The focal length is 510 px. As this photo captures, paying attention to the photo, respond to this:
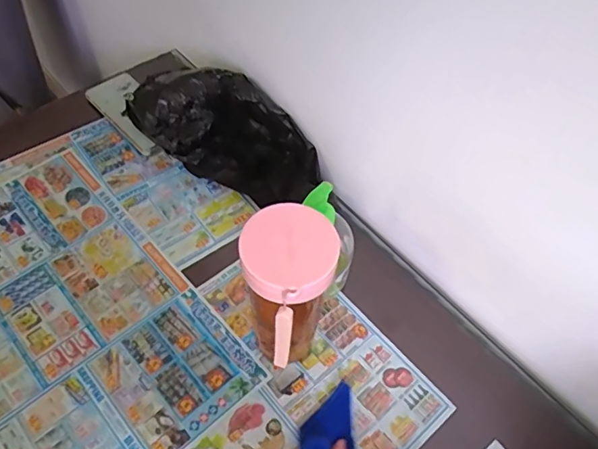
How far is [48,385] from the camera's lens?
1.782 ft

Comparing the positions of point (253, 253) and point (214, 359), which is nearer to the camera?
point (253, 253)

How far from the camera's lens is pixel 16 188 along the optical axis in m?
0.70

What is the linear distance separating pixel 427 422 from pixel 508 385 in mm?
128

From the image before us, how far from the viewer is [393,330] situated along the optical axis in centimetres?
60.6

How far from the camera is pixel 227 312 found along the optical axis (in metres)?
0.60

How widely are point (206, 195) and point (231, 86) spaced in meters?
0.15

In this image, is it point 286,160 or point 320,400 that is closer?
point 320,400

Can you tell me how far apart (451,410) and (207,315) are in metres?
0.29

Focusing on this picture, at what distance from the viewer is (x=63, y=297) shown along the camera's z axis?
60.4 cm

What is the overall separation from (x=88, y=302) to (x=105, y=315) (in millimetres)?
28

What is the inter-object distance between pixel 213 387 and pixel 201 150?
0.33 m

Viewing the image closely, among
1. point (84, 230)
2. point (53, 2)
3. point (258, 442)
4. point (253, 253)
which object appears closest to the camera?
point (253, 253)

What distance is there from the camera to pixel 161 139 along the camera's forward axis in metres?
0.69

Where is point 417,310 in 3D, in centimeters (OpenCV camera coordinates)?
(14.2, 10.3, 61.2)

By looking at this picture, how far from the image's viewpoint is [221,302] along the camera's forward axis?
1.997 ft

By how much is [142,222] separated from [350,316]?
29.8cm

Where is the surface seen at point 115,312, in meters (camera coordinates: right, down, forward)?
(-0.216, 0.103, 0.597)

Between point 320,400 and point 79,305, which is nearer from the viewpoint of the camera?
point 320,400

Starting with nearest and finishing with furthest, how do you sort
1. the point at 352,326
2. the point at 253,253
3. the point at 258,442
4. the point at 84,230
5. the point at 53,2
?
the point at 253,253 < the point at 258,442 < the point at 352,326 < the point at 84,230 < the point at 53,2

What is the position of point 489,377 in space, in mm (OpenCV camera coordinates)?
(225, 180, 601)

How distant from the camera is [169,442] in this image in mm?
513

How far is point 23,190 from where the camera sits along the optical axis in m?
0.70
